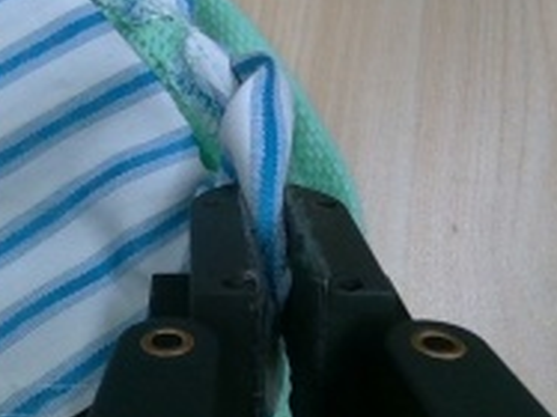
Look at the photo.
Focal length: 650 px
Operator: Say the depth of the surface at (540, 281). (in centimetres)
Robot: It's 15.6 centimetres away.
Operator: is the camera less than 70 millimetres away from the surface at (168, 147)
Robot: no
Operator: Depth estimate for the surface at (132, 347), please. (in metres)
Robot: Looks like 0.069 metres.
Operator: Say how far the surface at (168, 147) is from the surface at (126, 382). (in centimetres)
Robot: Straight line: 6.6 centimetres.
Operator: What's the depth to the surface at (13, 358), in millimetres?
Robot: 102 millimetres or so.
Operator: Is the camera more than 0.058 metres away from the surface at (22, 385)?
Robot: yes
